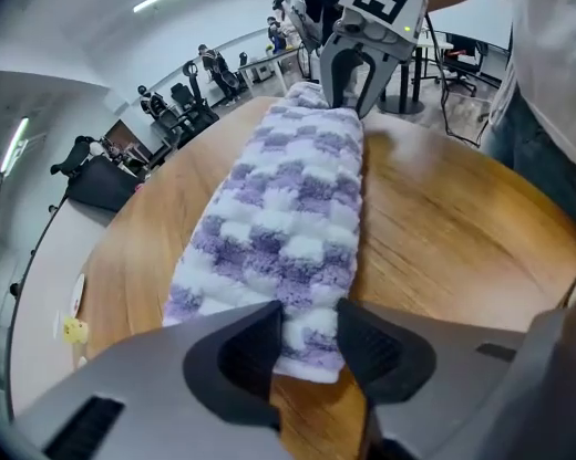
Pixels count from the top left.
Estimate how far from the lens the point at (x=217, y=244) is. Measure in mm. No need to be exact.
Answer:
119 mm
Tell me the distance between the camera and the point at (x=367, y=289). Measure in mm. No need to be exact.
Answer:
117 mm
How far from the camera would you say the towel at pixel (x=287, y=204) is in mm? No need to be exact.
Answer:
121 mm
the point at (x=346, y=89) vs the point at (x=382, y=175), which is further away
Answer:
the point at (x=346, y=89)
The point at (x=353, y=138) — depth in mm? No need to be exact.
Answer:
158 mm
what's the real distance the towel at pixel (x=287, y=204) to the point at (x=189, y=281)
Measure in mm. No need to be exact.
Answer:
93 mm
